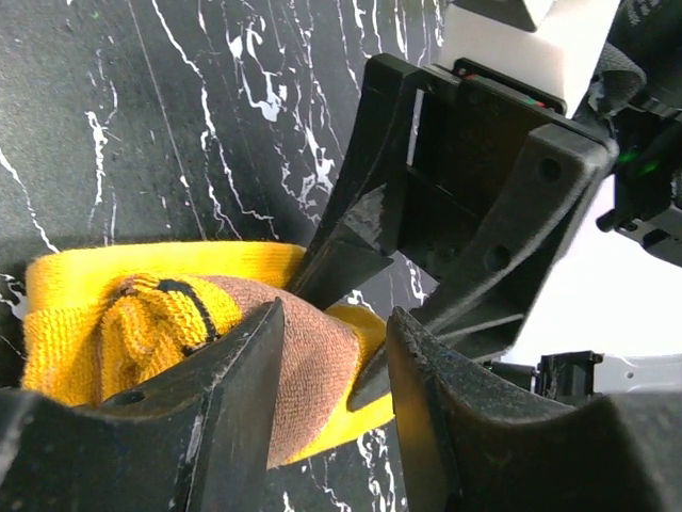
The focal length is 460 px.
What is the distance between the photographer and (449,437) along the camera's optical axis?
6.8cm

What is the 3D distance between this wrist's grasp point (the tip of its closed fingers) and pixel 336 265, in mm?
53

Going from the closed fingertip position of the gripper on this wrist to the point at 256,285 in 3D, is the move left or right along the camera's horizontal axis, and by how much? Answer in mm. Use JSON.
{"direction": "left", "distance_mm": 26}

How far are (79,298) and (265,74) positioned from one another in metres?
0.135

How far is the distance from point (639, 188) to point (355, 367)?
0.574 ft

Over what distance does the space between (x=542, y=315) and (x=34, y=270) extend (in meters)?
0.826

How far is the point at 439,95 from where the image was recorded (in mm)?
176

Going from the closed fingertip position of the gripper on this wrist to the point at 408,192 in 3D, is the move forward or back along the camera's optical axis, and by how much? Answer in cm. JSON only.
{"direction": "forward", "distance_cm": 5.2}

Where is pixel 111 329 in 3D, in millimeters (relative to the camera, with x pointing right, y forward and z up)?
(-61, 122, -20)

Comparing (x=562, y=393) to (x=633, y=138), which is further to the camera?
(x=562, y=393)

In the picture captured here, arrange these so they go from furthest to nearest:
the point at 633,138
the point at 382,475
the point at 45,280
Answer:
the point at 382,475, the point at 633,138, the point at 45,280

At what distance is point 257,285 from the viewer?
0.156 m

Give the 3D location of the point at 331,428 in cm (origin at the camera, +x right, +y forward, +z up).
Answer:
(-0.3, 17.2, -6.4)

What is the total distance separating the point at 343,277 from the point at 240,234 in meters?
0.049

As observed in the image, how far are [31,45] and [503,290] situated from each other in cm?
17.5

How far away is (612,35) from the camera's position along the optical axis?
0.189m

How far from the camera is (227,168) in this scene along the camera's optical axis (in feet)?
0.621

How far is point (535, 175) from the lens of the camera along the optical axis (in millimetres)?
144

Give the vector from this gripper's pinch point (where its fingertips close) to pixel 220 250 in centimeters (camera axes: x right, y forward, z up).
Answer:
(-4.1, 1.7, 2.2)

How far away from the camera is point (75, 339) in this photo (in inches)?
4.72

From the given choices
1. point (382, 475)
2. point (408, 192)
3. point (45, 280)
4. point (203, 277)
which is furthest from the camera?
point (382, 475)

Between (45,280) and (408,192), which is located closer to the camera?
(45,280)

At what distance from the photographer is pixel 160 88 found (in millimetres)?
160

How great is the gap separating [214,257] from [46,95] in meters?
0.069

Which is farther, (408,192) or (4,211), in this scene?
(408,192)

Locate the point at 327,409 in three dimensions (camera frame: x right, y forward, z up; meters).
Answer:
(-0.005, 0.158, -0.053)

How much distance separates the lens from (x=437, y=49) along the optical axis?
428mm
